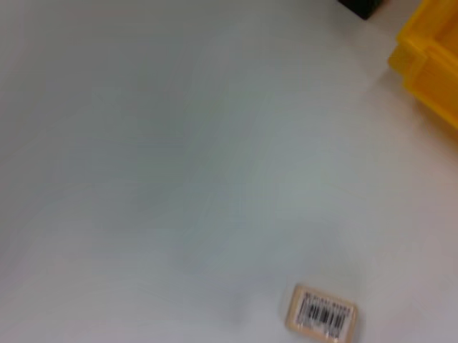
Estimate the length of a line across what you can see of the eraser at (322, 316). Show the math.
True size ≈ 3.4 cm
Opposite edges: (289, 305), (354, 327)
Apparent size = √((354 − 289)² + (327 − 305)²) = 69 px
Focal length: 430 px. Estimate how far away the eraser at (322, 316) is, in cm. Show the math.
Depth = focal length × true size ÷ apparent size = 430 × 3.4 ÷ 69 = 21.2 cm
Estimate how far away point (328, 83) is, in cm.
26.1
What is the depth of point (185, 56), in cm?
26.9
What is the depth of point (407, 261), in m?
0.237
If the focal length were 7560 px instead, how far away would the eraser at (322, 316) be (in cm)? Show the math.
Depth = focal length × true size ÷ apparent size = 7560 × 3.4 ÷ 69 = 372.5 cm
